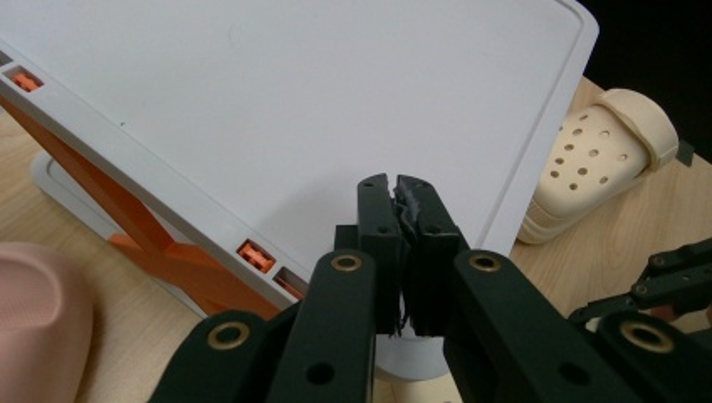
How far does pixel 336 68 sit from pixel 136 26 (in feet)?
0.226

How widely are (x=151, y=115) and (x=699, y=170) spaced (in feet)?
2.067

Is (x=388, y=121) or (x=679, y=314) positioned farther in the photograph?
(x=679, y=314)

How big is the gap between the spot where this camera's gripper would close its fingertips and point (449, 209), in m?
0.023

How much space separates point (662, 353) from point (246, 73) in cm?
12.8

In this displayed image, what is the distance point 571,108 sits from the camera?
0.467 metres

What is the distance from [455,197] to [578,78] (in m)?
0.110

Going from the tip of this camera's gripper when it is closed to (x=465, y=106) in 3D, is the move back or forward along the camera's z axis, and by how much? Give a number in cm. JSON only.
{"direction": "forward", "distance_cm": 3.7}

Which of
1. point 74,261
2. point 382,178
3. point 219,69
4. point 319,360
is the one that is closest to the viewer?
point 319,360

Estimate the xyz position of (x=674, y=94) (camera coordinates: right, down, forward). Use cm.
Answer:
(46.7, -15.7, 53.1)

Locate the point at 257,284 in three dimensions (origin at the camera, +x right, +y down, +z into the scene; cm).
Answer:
(-2.6, 2.2, 9.5)

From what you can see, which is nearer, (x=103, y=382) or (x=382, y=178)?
(x=382, y=178)

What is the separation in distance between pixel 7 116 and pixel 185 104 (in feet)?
0.869

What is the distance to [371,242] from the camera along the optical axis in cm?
7.4

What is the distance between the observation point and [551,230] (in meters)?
0.318

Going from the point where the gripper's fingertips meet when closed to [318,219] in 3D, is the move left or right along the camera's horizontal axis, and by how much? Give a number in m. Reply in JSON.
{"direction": "left", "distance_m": 0.021}

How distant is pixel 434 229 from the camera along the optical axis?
3.03 inches

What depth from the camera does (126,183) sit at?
9.8 centimetres

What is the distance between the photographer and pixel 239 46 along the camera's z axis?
130mm

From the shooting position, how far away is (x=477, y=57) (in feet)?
0.547

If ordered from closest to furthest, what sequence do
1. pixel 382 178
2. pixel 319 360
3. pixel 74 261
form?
pixel 319 360
pixel 382 178
pixel 74 261

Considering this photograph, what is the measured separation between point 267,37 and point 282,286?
0.306 feet

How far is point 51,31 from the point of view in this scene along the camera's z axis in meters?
0.111

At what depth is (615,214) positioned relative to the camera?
0.394 meters

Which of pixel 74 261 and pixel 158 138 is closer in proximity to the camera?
pixel 158 138

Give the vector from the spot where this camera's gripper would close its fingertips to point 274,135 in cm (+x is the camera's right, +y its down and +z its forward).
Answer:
(-3.6, -2.3, 0.5)

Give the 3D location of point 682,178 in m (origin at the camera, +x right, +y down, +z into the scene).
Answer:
(0.413, -0.029, 0.458)
